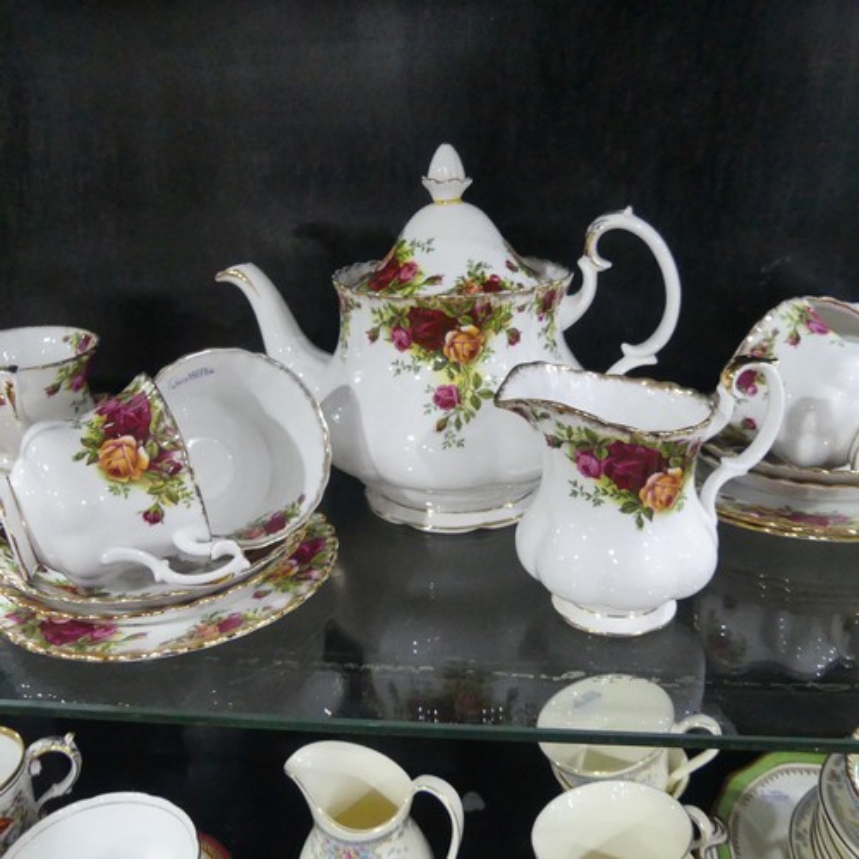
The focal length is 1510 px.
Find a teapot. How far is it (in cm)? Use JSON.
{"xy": [444, 354], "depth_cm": 78.5}
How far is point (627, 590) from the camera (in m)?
0.726
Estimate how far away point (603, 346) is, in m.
0.921
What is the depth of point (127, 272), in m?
0.921
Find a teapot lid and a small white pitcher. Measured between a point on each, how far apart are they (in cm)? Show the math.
Teapot lid: pixel (452, 246), depth ≈ 80.0 cm
Small white pitcher: pixel (626, 490), depth ≈ 72.2 cm
Gap in the image plane ≈ 15.0 cm
Depth gap = 80.0 - 72.2 = 7.8 cm
Distance = √(gap in the image plane² + depth gap²) = √(15.0² + 7.8²) = 16.9 cm
